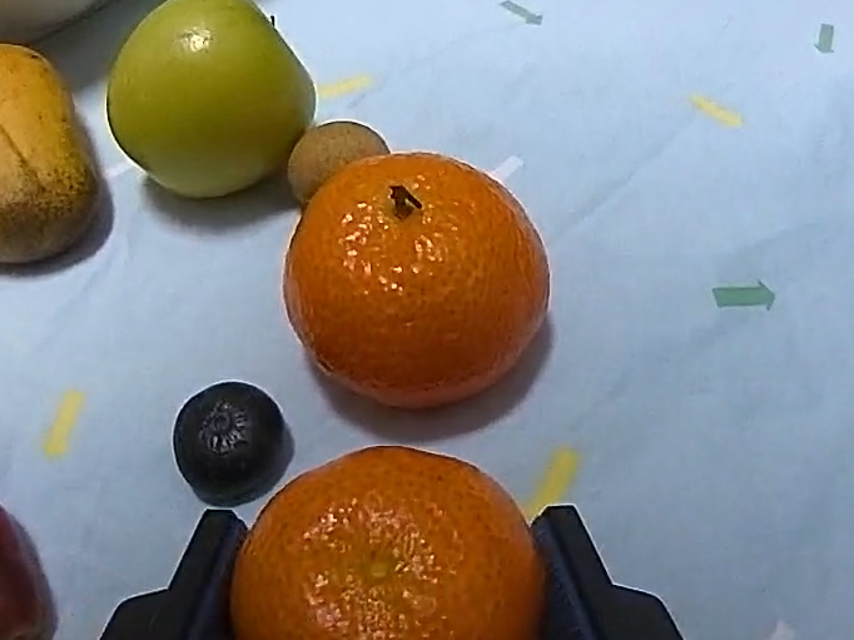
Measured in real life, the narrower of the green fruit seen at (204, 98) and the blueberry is the blueberry.
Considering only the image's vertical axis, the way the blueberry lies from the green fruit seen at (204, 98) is down.
